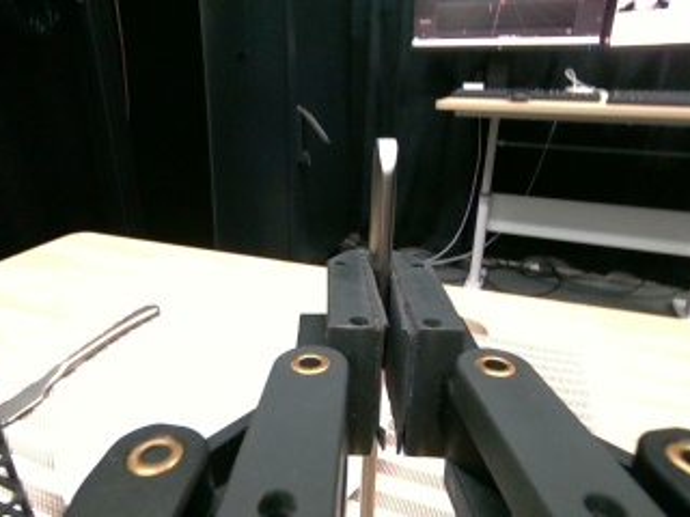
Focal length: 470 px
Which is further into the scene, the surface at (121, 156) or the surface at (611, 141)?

Farther: the surface at (611, 141)

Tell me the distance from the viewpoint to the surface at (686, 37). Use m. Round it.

1.4 m or so.

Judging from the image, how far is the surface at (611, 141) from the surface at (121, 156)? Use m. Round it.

Around 1.7 m, point to point.

